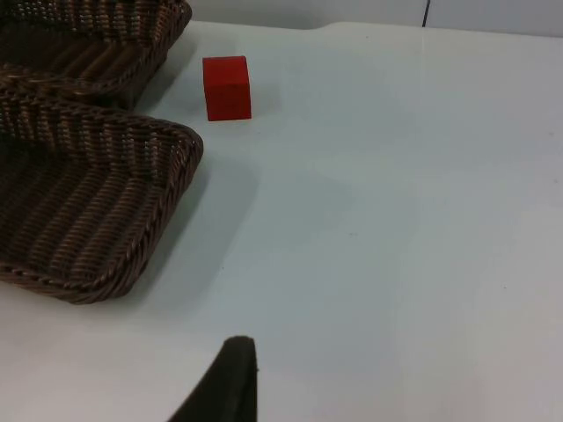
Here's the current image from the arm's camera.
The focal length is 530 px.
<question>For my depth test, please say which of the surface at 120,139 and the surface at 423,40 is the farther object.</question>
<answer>surface at 423,40</answer>
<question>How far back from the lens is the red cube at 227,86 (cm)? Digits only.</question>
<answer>56.2</answer>
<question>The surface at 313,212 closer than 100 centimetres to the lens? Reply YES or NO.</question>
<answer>YES</answer>
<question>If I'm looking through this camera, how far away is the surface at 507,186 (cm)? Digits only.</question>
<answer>53.0</answer>
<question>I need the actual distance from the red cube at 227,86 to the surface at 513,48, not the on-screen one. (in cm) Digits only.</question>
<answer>38.2</answer>
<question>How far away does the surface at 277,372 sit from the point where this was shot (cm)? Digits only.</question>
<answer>40.5</answer>
